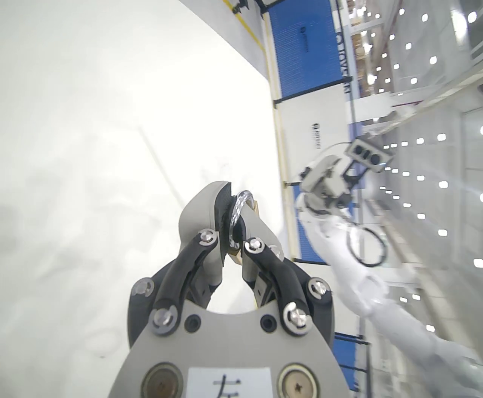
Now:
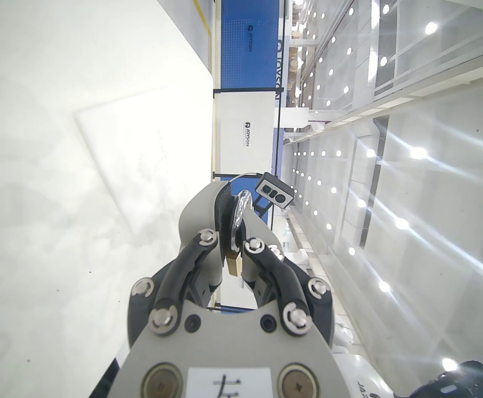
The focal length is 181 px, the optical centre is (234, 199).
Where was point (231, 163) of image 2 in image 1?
[303, 170]
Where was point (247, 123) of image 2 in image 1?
[315, 125]
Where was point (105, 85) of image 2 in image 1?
[164, 103]
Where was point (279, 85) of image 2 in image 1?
[346, 76]
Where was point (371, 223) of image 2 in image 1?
out of view
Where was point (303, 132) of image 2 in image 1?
[387, 121]
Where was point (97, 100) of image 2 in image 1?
[158, 117]
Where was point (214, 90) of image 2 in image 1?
[275, 101]
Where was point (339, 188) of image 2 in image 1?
[450, 181]
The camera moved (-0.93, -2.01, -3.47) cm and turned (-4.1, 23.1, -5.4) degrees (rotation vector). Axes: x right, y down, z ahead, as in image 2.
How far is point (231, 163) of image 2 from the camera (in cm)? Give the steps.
Match in image 1: (303, 170)
Lens distortion: small
Corrected for the turn = (303, 170) rotated by (4.1, -23.1, 5.4) degrees = (230, 162)
Disparity in x = 230 - 231 = -1 px, too small to triangulate
Depth by eye ≈ 328.4 cm
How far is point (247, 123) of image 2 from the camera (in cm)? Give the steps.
Match in image 1: (315, 125)
Lens distortion: small
Corrected for the turn = (315, 125) rotated by (4.1, -23.1, 5.4) degrees = (245, 121)
Disparity in x = 245 - 247 = -2 px, too small to triangulate
Depth by eye ≈ 305.5 cm
